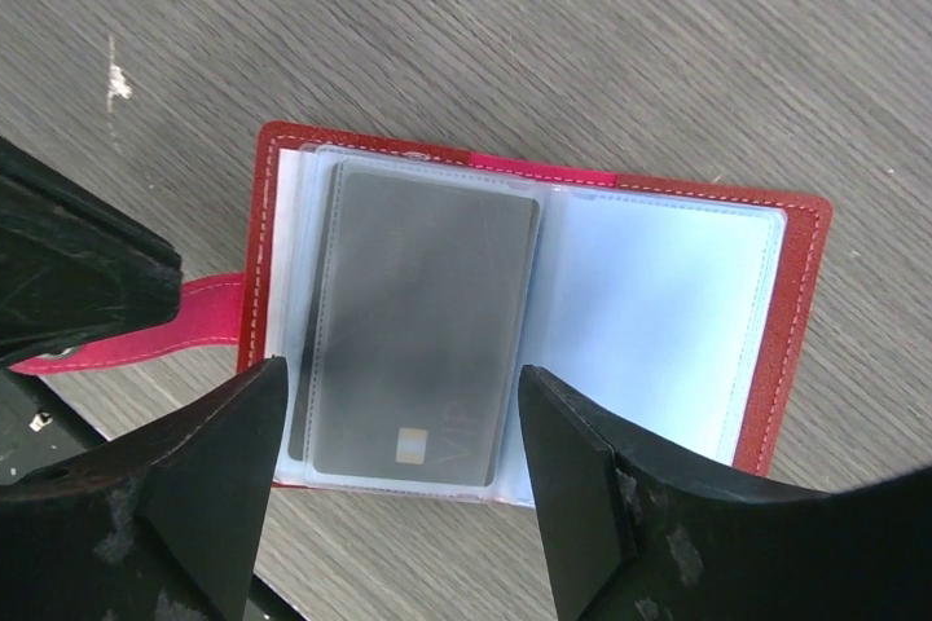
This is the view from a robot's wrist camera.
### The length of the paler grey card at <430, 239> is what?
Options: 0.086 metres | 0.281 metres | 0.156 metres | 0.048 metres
0.086 metres

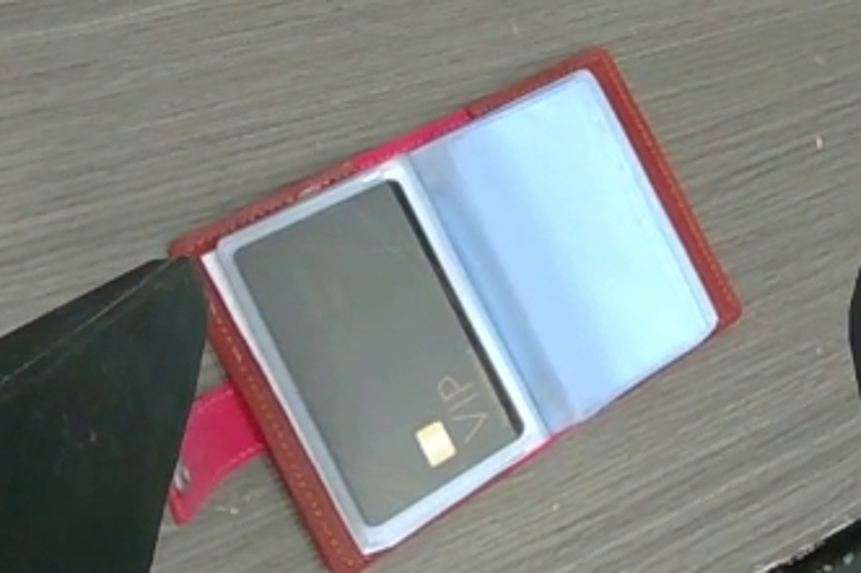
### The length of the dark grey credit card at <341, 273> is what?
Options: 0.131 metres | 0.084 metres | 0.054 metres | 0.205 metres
0.084 metres

